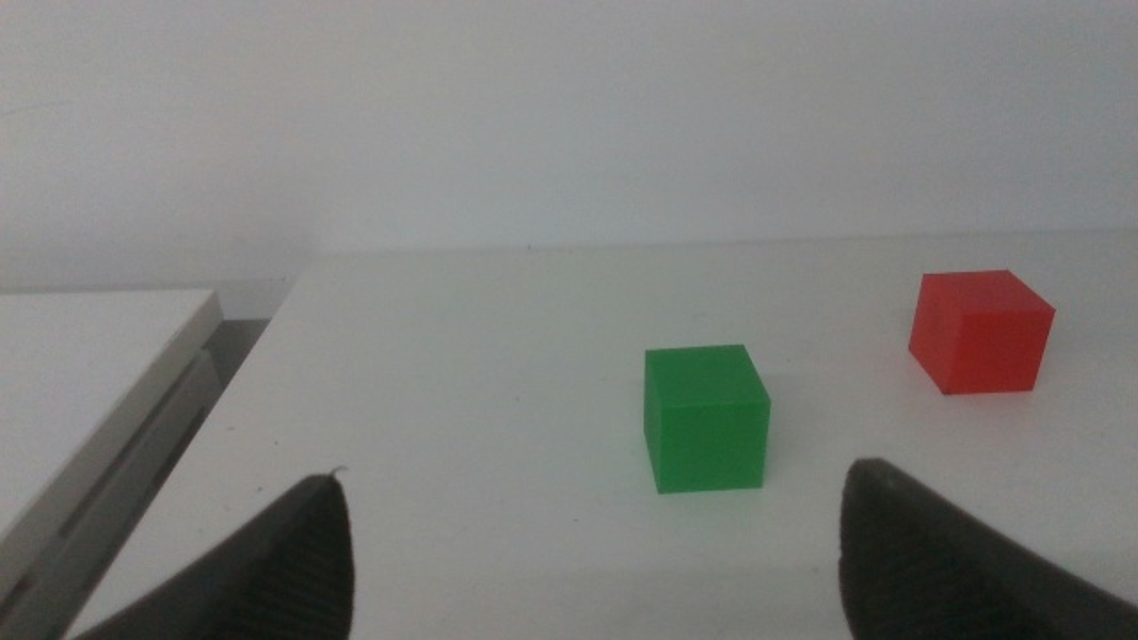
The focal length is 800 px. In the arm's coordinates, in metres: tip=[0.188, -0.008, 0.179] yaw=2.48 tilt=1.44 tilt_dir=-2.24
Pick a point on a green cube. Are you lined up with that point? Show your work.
Green cube: pixel (706, 418)
Going straight down, the gripper lands: below the picture
Offset right in the picture ≈ 0.056 m
Offset up in the picture ≈ 0.201 m
Picture right, in the arm's axes = (cos(yaw), sin(yaw)) = (cos(2.48), sin(2.48)) = (-0.789, 0.614)
Picture up, in the arm's axes = (-sin(yaw), cos(yaw)) = (-0.614, -0.789)
Move = offset right · picture right + offset up · picture up = 0.056 · (-0.789, 0.614) + 0.201 · (-0.614, -0.789) = (-0.168, -0.124) m
Goal = tip + move = (0.188, -0.008) + (-0.168, -0.124) = (0.020, -0.132) m
Distance to move = √((-0.168)² + (-0.124)²) = 0.209 m
Lined up (within 0.02 m)? 0.209 ≥ 0.02, so no
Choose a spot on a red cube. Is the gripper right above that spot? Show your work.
Red cube: pixel (978, 333)
Going straight down, the gripper lands: below the picture
Offset right in the picture ≈ 0.211 m
Offset up in the picture ≈ 0.273 m
Picture right, in the arm's axes = (cos(yaw), sin(yaw)) = (cos(2.48), sin(2.48)) = (-0.789, 0.614)
Picture up, in the arm's axes = (-sin(yaw), cos(yaw)) = (-0.614, -0.789)
Move = offset right · picture right + offset up · picture up = 0.211 · (-0.789, 0.614) + 0.273 · (-0.614, -0.789) = (-0.334, -0.086) m
Goal = tip + move = (0.188, -0.008) + (-0.334, -0.086) = (-0.146, -0.094) m
Distance to move = √((-0.334)² + (-0.086)²) = 0.345 m
Lined up (within 0.02 m)? 0.345 ≥ 0.02, so no
